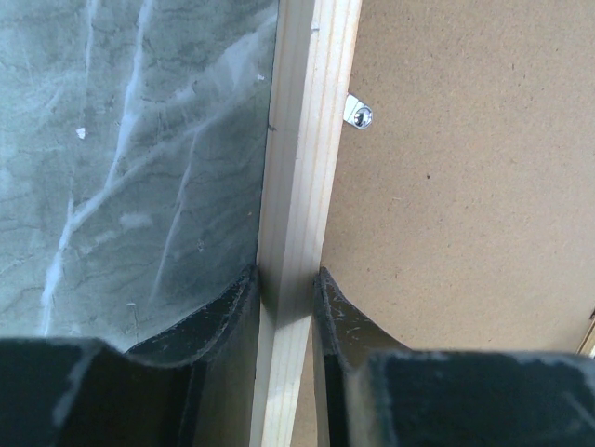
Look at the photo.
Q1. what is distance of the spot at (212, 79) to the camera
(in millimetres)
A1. 115 millimetres.

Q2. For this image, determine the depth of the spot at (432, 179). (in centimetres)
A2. 17.5 centimetres.

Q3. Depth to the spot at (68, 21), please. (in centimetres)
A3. 9.4 centimetres.

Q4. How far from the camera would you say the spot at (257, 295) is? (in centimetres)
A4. 11.0 centimetres.

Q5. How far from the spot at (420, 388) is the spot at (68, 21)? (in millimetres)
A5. 107 millimetres.

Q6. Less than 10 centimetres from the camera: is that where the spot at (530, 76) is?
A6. No.

